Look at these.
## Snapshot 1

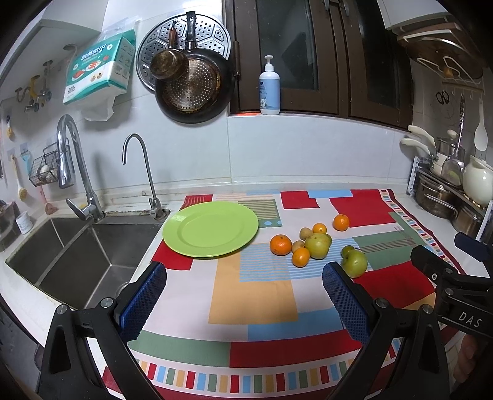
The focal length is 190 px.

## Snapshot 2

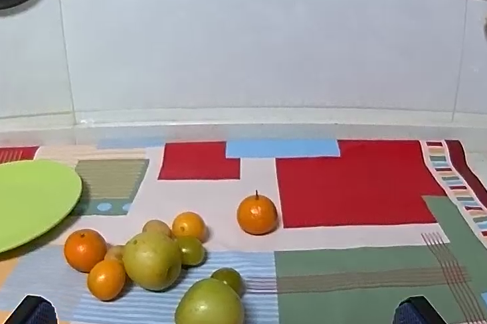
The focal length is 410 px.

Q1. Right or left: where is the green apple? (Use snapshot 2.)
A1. left

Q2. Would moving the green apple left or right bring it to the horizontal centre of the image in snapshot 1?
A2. left

